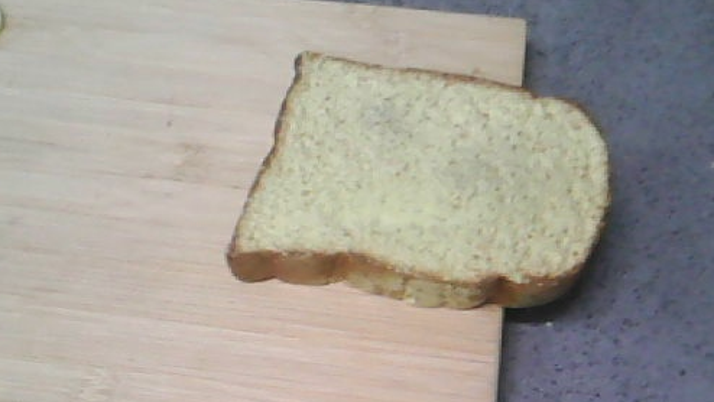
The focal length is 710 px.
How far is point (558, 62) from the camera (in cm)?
37.3
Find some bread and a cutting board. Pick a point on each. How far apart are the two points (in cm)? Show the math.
Bread: at (421, 187), depth ~ 28.7 cm
Cutting board: at (116, 114), depth ~ 32.9 cm
Gap across the image ~ 14.5 cm
Depth gap = 32.9 - 28.7 = 4.2 cm
Distance = sqrt(gap across the image**2 + depth gap**2) = sqrt(14.5**2 + 4.2**2) = 15.1 cm
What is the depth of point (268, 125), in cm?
32.9
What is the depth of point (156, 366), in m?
0.264
